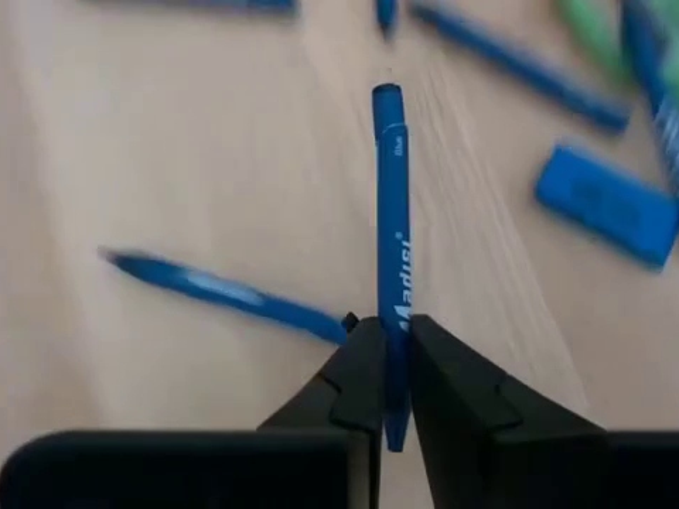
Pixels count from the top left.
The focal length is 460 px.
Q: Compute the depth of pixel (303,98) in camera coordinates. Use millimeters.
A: The depth is 162 millimeters.
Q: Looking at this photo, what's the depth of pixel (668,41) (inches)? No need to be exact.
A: Roughly 6 inches.
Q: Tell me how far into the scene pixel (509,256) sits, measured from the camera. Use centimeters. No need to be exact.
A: 15 centimeters.
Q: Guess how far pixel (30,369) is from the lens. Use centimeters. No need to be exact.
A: Somewhere near 14 centimeters.
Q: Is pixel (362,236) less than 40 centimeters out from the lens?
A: Yes
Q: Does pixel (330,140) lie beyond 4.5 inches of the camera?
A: Yes
